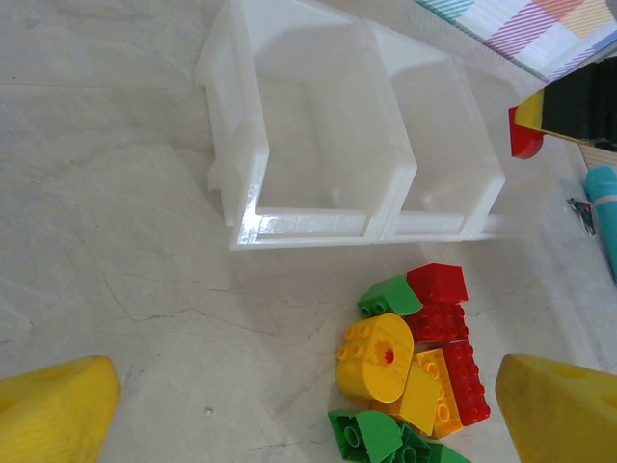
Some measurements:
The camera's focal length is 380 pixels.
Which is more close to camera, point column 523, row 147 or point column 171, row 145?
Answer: Point column 171, row 145.
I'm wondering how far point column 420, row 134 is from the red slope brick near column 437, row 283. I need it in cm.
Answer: 16.4 cm.
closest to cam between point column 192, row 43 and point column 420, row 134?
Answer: Point column 192, row 43.
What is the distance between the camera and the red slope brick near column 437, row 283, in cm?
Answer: 31.9 cm.
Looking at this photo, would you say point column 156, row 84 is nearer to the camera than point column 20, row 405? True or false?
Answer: False.
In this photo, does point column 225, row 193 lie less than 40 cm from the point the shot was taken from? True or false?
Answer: True.
